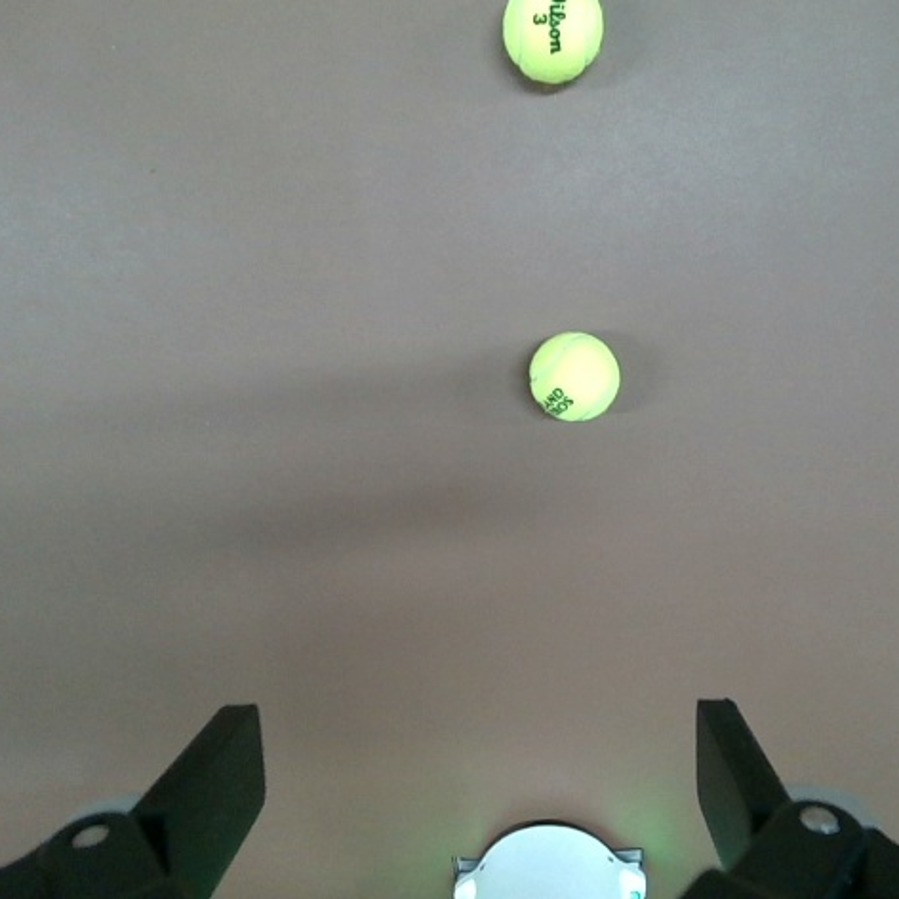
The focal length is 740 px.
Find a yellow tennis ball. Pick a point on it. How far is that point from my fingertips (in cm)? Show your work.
Where the fingertips would meet: pixel (479, 713), depth ~ 16.4 cm
Yellow tennis ball: pixel (551, 21), depth ~ 47.6 cm
Forward = object depth - fingertip depth = 47.6 - 16.4 = 31.2 cm
Right of the fingertips ~ 2.6 cm
Down from the fingertips ~ -33.5 cm
Straight-line distance = sqrt(forward**2 + right**2 + down**2) = sqrt(31.2**2 + 2.6**2 + (-33.5)**2) = 45.9 cm
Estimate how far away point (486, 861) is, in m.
0.702
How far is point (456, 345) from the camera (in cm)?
59.4
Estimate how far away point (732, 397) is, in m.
0.600
